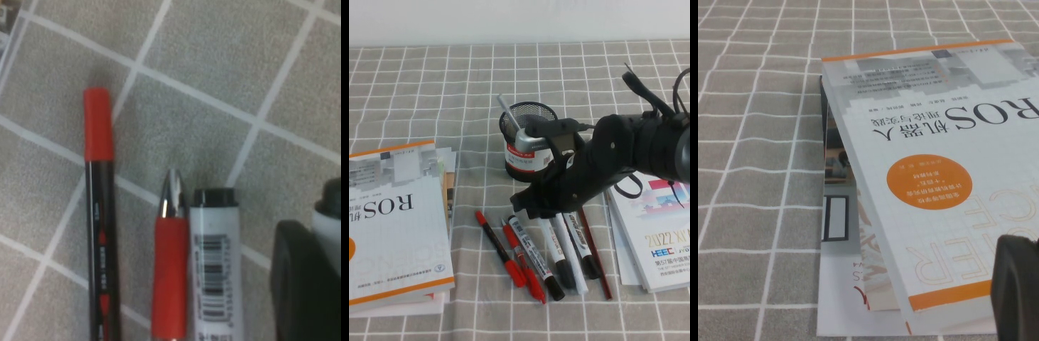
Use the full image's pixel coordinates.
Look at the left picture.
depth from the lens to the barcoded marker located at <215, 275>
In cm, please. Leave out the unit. 14.2
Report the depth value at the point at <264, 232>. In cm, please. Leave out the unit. 15.4
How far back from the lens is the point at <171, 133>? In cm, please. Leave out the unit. 16.3
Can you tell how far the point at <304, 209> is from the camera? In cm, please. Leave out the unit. 15.1
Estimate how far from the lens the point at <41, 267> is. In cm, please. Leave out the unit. 17.4
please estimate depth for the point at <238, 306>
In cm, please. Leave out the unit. 14.2
